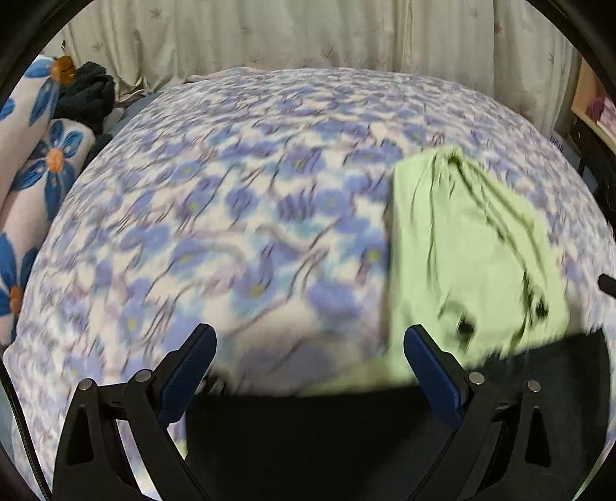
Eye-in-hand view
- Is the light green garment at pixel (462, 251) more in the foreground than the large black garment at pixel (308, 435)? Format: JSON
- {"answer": false}
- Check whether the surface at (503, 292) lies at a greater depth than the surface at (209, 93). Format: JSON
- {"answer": false}
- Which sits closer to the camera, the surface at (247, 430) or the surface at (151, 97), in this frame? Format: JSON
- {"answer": "surface at (247, 430)"}
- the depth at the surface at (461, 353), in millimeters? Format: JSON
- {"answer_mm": 150}
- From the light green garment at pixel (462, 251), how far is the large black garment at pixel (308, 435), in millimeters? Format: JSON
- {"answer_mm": 209}
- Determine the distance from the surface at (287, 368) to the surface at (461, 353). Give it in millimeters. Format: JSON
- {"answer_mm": 141}
